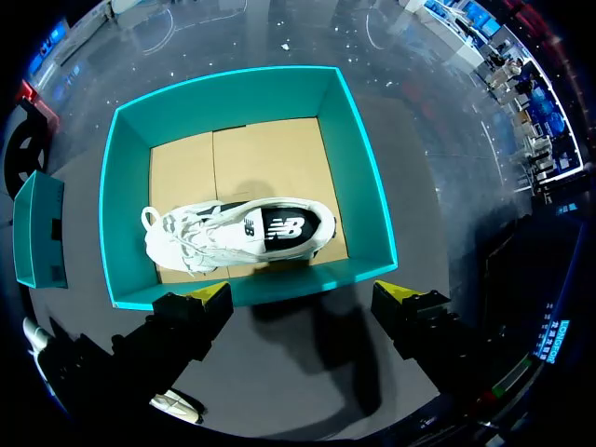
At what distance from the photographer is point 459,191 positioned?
1.403m

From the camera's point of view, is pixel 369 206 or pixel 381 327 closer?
pixel 369 206

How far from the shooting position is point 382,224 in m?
0.224

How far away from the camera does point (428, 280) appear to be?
37.3cm

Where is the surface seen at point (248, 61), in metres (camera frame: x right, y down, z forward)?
(-0.139, -0.393, 0.383)

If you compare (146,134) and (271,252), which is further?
(146,134)

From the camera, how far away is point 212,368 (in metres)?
0.268

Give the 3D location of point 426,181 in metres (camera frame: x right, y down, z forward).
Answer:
(0.301, -0.082, 0.409)

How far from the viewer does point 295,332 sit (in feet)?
1.014

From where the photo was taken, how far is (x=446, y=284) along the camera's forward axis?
383mm

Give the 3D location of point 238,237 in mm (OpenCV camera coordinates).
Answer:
(-74, 27, 223)

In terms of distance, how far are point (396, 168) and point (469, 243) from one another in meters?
1.717

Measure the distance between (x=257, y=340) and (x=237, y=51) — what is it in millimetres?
683

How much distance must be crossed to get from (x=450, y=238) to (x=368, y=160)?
5.220 feet

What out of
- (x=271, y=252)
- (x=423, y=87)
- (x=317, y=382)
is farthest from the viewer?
(x=423, y=87)

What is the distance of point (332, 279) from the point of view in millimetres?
204

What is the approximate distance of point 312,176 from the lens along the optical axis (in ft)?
1.158

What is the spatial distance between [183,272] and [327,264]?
0.802 feet

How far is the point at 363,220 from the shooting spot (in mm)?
269

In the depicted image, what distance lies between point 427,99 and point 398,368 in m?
2.048

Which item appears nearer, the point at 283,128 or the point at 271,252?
the point at 271,252

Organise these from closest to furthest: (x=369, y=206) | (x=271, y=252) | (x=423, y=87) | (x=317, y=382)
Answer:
(x=271, y=252)
(x=369, y=206)
(x=317, y=382)
(x=423, y=87)

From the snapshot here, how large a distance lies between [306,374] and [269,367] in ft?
0.251
